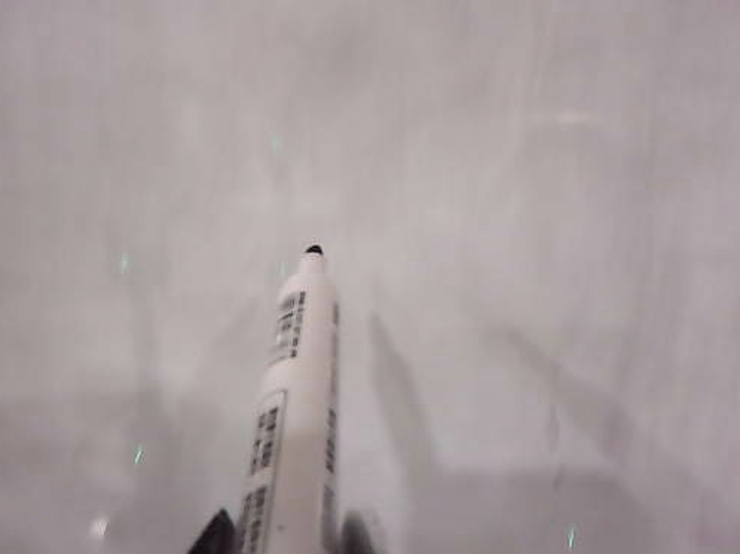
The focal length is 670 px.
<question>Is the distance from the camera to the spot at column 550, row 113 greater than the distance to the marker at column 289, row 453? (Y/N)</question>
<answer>Y</answer>
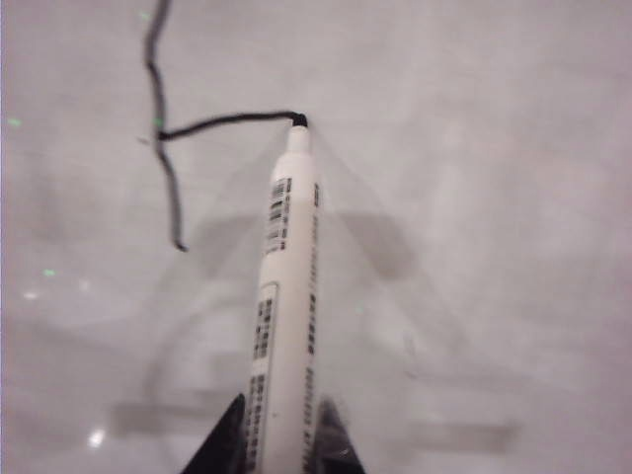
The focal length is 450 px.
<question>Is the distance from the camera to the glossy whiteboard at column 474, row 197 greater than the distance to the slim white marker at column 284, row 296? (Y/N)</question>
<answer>Y</answer>
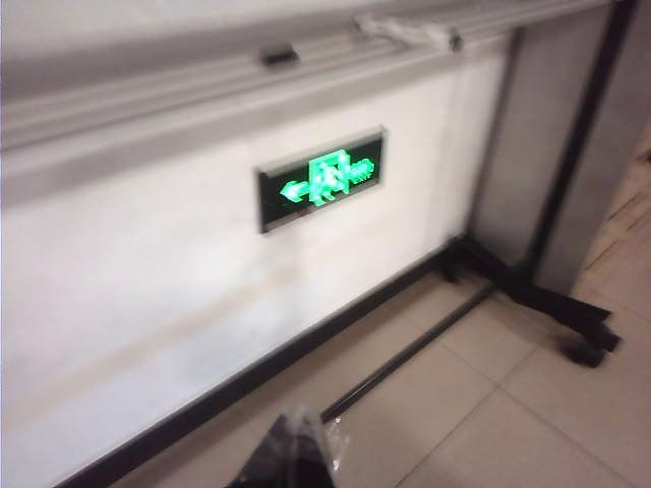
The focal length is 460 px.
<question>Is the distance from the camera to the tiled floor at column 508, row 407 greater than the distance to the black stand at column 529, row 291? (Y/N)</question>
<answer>N</answer>
